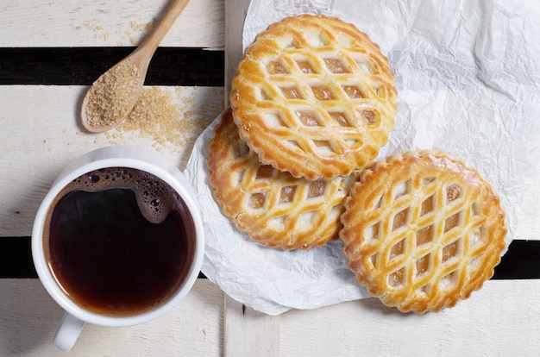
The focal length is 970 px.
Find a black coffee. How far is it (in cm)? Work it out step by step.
Location: (120, 241)
Endpoints: (54, 207), (185, 274)
Apparent size = √((185 − 54)² + (274 − 207)²) = 147 px
True size ≈ 7.4 cm
Distance from the camera = focal length × true size / apparent size = 970 × 7.4 / 147 = 48.8 cm
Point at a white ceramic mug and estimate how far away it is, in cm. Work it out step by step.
Location: (44, 266)
Endpoints: (65, 349), (149, 151)
Apparent size = √((149 − 65)² + (349 − 151)²) = 215 px
True size ≈ 10.5 cm
Distance from the camera = focal length × true size / apparent size = 970 × 10.5 / 215 = 47.4 cm
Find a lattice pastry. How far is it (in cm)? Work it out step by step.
Location: (315, 97)
Endpoints: (249, 47), (382, 146)
Apparent size = √((382 − 249)² + (146 − 47)²) = 166 px
True size ≈ 8.8 cm
Distance from the camera = focal length × true size / apparent size = 970 × 8.8 / 166 = 51.4 cm
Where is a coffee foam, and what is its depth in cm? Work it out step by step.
Location: (135, 182)
Endpoints: (79, 176), (176, 203)
Apparent size = √((176 − 79)² + (203 − 176)²) = 101 px
True size ≈ 5.0 cm
Distance from the camera = focal length × true size / apparent size = 970 × 5.0 / 101 = 48.0 cm
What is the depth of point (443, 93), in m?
0.550
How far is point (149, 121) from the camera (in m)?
0.538
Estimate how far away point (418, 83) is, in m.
0.548
